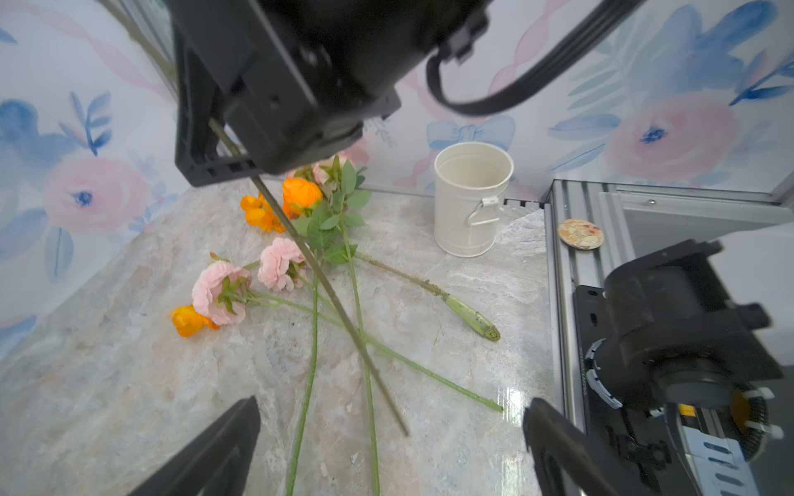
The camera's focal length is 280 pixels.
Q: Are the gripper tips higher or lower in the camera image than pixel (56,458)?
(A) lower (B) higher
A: B
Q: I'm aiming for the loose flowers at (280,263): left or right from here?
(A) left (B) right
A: A
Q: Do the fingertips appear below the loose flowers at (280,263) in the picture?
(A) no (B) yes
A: B
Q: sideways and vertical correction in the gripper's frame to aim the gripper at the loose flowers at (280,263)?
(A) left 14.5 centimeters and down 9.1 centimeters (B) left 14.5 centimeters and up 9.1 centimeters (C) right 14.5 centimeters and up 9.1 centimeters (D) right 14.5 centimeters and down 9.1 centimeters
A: A
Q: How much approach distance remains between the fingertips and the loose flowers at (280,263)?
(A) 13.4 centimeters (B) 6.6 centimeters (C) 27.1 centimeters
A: C
